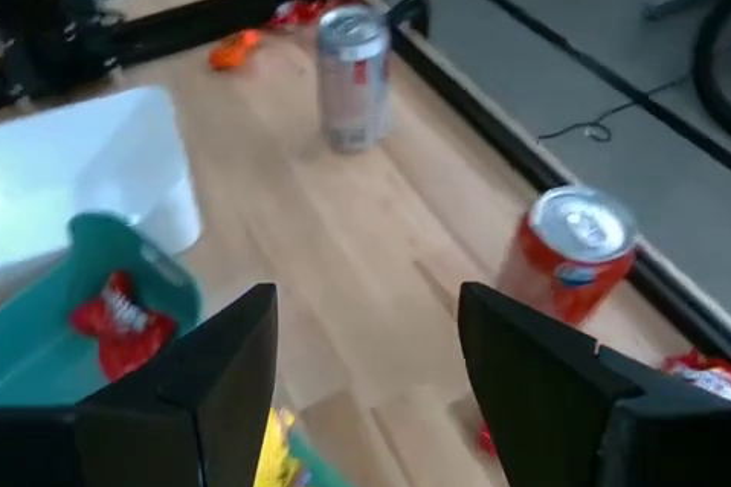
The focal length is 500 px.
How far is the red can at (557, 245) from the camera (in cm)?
26.8
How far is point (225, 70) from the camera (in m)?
0.596
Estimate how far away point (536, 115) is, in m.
1.764
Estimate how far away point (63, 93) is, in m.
0.579
